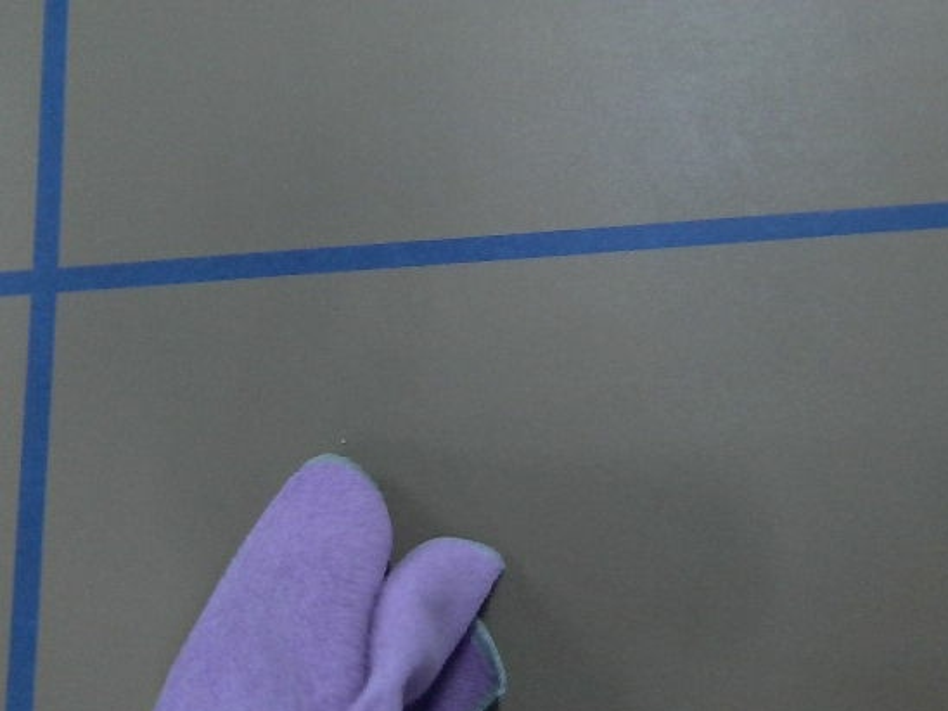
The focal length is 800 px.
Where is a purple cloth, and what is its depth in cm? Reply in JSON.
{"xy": [324, 673], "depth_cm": 19.7}
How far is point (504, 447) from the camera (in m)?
0.289
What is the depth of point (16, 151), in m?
0.318
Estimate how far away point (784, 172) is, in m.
0.304
